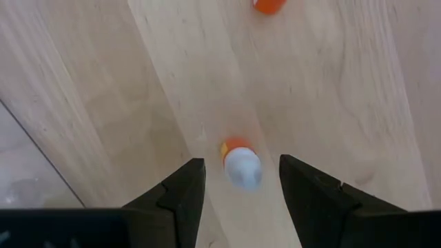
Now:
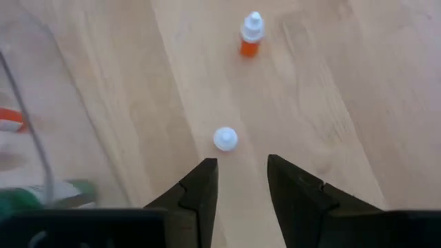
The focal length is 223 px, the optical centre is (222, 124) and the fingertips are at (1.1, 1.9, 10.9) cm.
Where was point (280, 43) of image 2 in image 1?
out of view
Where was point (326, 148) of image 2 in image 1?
[372, 153]
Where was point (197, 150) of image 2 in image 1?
[189, 153]
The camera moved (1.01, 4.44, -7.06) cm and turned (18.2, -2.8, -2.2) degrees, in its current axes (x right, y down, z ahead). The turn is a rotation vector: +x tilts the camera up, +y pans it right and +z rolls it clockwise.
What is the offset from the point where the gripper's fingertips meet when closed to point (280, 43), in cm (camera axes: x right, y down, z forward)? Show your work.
In image 1: out of view, so can't triangulate
Depth by eye ≈ 21.2 cm
Right of the camera = (x - centre x) * depth / focal length = (280 - 222) * 21.2 / 223 = 5.5 cm
Down from the camera = (y - centre y) * depth / focal length = (43 - 124) * 21.2 / 223 = -7.7 cm
From the fingertips = (right, down, depth) - fingertips = (5.5, -7.7, 21.2) - (1.1, 1.9, 10.9) = (4.4, -9.6, 10.3) cm
Between the fingers? no
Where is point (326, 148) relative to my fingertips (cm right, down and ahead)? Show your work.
In image 1: (372, 153)
Lens distortion: small
With the camera's turn undone = (372, 153) rotated by (-18.2, 2.8, 2.2) degrees = (403, 241)
Parallax in y = 241 - 148 = 93 px
Pixels from centre = 241 - 124 = 117 px
Depth = (focal length * move down - pixels from centre * move ahead) / parallax = (223 * 4.44 - 117 * (-7.06)) / 93 = (990.12 - (-826.02)) / 93 = 1816.14 / 93 = 19.5 cm
Right of the camera ≈ 9.3 cm
Down from the camera ≈ 2.1 cm
From the fingertips = (right, down, depth) - fingertips = (9.3, 2.1, 19.5) - (1.1, 1.9, 10.9) = (8.2, 0.2, 8.6) cm
Between the fingers? no
